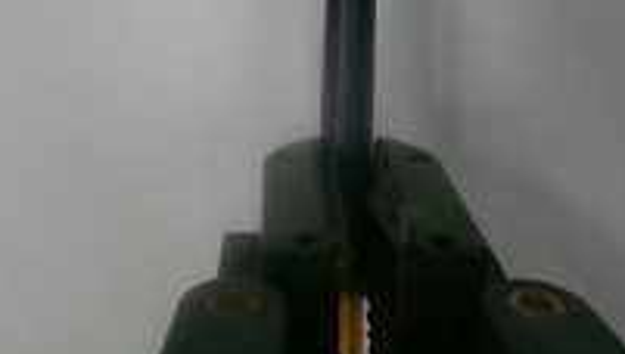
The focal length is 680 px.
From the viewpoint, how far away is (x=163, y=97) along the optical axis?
140mm

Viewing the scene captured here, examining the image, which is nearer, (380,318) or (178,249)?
(380,318)

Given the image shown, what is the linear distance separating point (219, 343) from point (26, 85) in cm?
10.1

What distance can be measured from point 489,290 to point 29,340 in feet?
0.377

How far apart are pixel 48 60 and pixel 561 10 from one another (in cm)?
10.5

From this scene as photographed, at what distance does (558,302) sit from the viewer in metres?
0.074

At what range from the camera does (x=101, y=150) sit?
0.469ft

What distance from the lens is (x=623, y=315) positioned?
5.37 inches

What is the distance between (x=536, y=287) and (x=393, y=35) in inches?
2.79

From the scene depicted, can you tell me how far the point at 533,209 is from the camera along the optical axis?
0.445ft

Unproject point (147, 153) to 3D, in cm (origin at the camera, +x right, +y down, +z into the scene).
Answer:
(-3.5, -0.5, 14.2)

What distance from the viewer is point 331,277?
7.6 centimetres

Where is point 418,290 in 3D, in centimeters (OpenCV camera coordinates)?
(1.1, 1.2, 7.4)

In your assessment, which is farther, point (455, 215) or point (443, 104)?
point (443, 104)

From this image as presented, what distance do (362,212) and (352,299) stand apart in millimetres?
11

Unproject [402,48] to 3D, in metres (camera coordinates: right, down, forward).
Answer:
(0.018, -0.026, 0.134)

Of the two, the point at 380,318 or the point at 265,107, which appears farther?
the point at 265,107

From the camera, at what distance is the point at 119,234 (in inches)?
5.71

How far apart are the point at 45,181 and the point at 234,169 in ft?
0.140

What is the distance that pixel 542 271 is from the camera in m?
0.137

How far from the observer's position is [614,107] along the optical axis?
0.432ft
